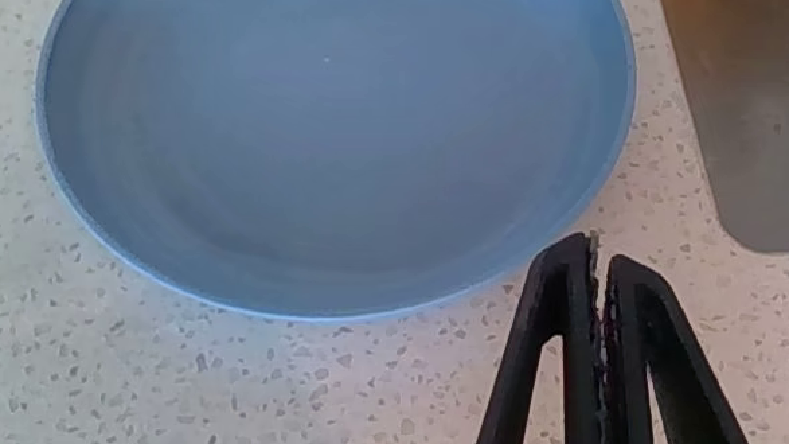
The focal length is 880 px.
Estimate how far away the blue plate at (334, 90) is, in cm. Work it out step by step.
True size ≈ 19.1 cm
Endpoints: (35, 90), (635, 90)
Size in the image = 635 - 35 = 600 px
Depth = focal length * true size / size in the image = 880 * 19.1 / 600 = 28.0 cm
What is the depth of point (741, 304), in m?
0.284
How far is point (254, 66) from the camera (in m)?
0.308
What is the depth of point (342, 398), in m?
0.258
